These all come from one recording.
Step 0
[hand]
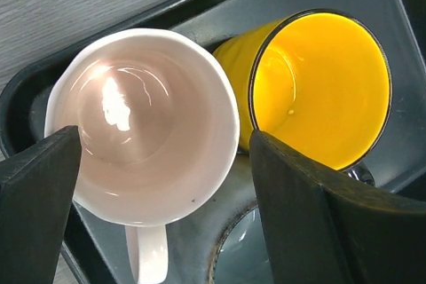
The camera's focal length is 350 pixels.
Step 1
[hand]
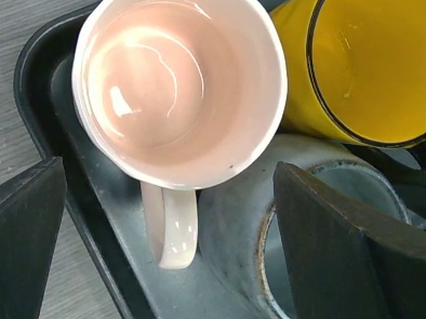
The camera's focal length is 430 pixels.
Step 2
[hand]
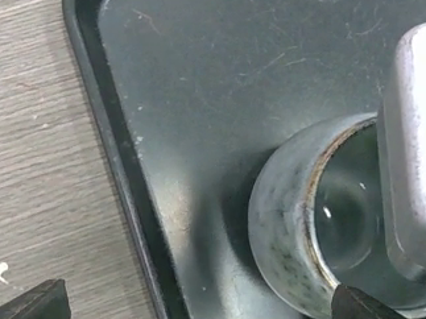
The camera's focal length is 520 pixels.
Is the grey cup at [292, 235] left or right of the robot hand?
The grey cup at [292, 235]? right.

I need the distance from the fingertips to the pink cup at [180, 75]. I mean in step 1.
The pink cup at [180, 75] is 10.2 cm away.

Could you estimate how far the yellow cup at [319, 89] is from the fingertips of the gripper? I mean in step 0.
About 14.0 cm.

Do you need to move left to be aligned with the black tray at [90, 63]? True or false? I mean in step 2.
True.

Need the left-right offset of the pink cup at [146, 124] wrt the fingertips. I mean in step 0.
1.1 cm to the left, more or less.

